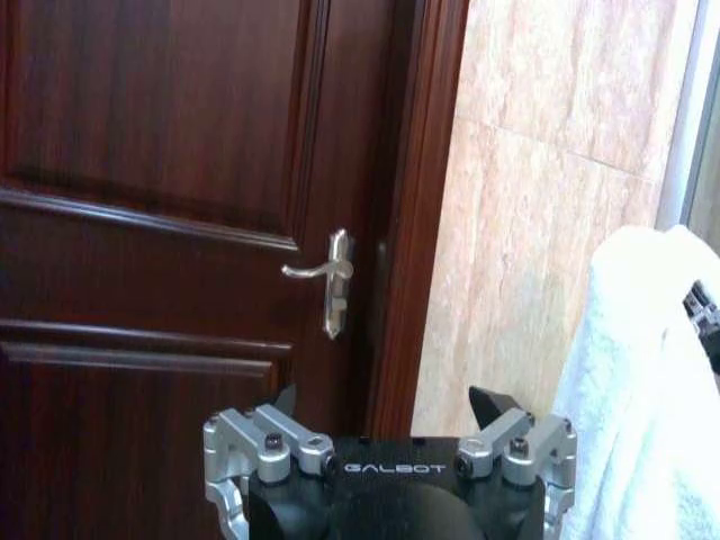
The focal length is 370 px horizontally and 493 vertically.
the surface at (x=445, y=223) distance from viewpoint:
588 millimetres
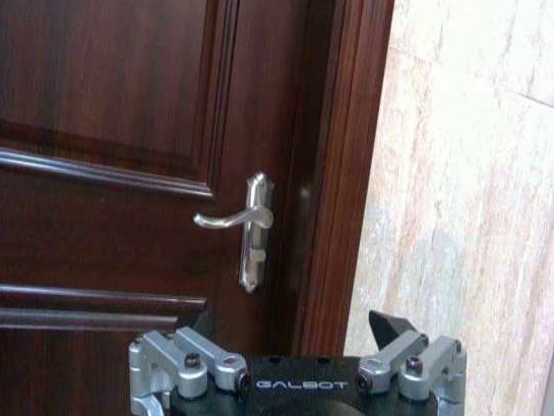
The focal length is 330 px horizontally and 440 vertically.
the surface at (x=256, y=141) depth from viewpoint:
519 millimetres
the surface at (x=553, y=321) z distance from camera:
640 millimetres
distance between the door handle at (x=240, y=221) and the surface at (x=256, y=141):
103 millimetres
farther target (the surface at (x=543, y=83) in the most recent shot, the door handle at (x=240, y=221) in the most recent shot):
the surface at (x=543, y=83) in the most recent shot
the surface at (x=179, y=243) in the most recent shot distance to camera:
500 millimetres
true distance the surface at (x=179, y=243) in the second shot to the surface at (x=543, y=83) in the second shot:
640 millimetres
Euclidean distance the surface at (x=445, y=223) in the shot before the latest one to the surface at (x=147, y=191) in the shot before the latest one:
458 millimetres
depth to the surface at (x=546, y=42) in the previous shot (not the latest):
610 millimetres
